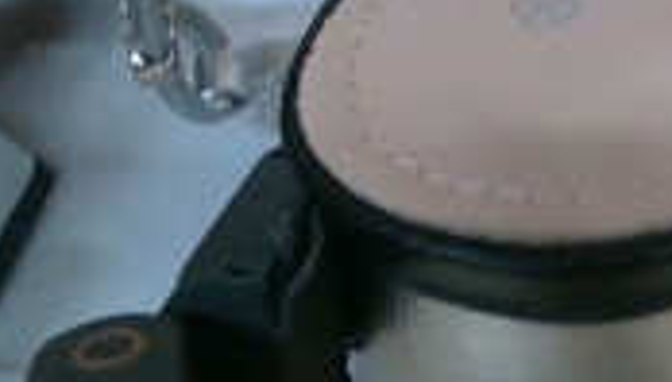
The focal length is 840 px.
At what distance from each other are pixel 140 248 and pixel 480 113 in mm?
90

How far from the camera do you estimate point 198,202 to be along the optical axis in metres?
0.147

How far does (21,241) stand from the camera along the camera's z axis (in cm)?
15.2

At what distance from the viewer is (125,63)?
0.174 meters

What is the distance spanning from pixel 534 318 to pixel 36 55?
0.143 metres

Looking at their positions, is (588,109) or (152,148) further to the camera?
(152,148)

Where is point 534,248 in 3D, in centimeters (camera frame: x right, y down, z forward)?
(1.5, 0.4, 6.0)

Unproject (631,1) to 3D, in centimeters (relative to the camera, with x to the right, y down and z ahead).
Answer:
(2.7, -1.8, 7.4)

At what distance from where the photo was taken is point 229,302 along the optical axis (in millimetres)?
65

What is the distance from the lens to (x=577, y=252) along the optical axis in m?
0.060

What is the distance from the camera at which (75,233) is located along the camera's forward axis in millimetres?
151

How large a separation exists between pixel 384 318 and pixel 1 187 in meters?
0.093

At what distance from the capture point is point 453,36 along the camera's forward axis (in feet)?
0.245

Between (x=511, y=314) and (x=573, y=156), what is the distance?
0.044 feet

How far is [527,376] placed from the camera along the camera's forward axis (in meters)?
0.075

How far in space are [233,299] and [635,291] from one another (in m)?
0.030

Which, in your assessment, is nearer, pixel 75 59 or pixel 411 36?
pixel 411 36

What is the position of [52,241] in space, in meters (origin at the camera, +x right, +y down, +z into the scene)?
(-0.046, 0.008, 0.151)

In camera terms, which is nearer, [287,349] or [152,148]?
[287,349]

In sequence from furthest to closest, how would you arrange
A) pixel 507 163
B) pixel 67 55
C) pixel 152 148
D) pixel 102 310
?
pixel 67 55
pixel 152 148
pixel 102 310
pixel 507 163

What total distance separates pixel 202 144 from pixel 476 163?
95 mm

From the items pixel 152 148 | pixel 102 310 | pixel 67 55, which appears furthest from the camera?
pixel 67 55

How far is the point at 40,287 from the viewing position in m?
0.146
